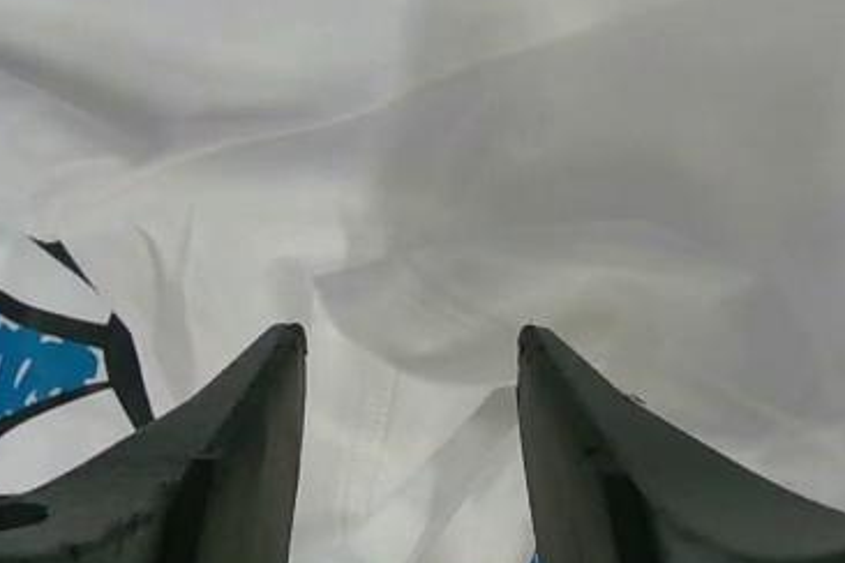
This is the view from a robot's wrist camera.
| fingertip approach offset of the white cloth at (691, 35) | 79 mm |
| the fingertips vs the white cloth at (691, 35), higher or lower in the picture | Lower |
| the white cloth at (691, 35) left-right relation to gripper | Right |
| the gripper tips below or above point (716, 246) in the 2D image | Below |
